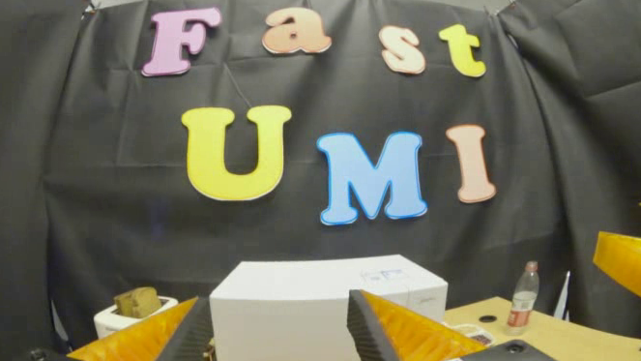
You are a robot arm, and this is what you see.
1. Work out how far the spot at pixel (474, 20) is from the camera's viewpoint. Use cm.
~121.4 centimeters
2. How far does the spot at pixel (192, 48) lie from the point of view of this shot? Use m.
~0.972 meters
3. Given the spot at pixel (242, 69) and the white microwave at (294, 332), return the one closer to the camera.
The white microwave at (294, 332)
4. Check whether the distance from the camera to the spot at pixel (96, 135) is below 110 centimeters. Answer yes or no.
Yes
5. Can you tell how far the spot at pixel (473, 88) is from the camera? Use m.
~1.107 meters
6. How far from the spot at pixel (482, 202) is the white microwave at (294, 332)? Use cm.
~83.2 centimeters
